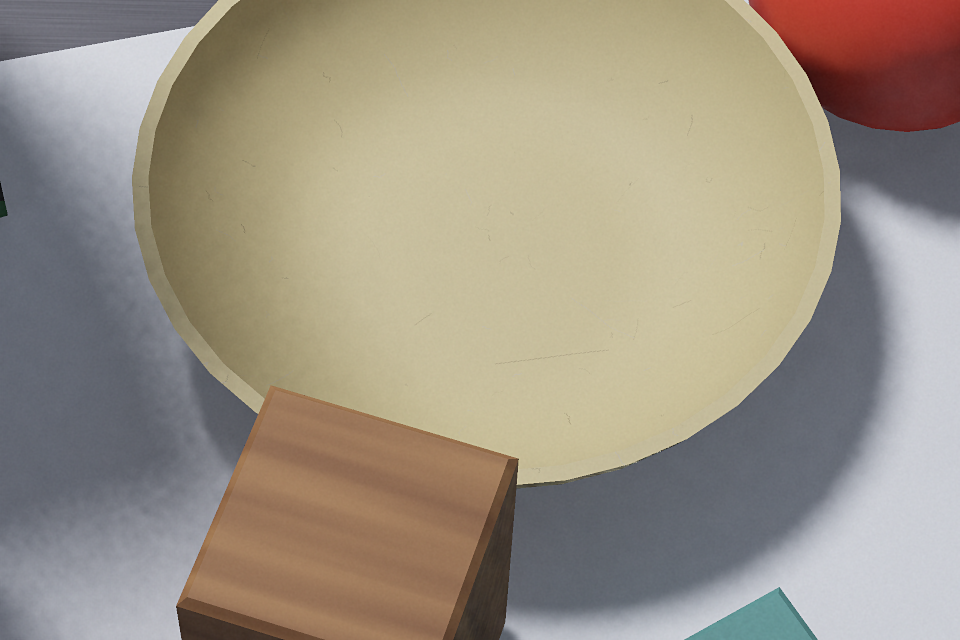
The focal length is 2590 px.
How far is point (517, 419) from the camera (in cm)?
47.7
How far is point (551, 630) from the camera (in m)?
0.460
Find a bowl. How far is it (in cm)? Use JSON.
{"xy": [491, 214], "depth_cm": 50.3}
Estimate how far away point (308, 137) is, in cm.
50.8
